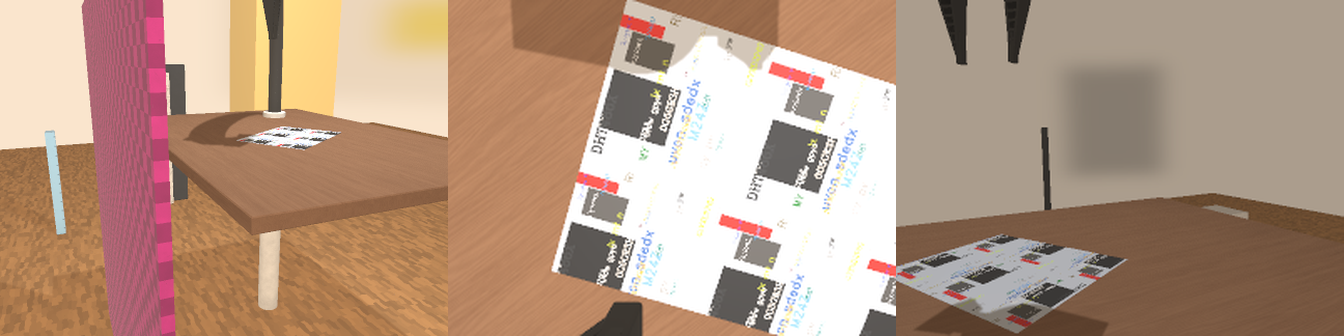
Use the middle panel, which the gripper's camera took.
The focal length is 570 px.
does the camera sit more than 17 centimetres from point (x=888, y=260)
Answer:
Yes.
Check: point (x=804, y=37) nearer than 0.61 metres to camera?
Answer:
Yes.
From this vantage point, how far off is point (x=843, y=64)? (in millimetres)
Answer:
About 390 millimetres from the camera.
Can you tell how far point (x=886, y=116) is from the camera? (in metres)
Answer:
Its depth is about 0.397 metres.
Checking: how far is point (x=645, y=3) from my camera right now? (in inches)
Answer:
Its depth is about 15.5 inches.
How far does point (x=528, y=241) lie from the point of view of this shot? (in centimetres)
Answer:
44.6 centimetres.
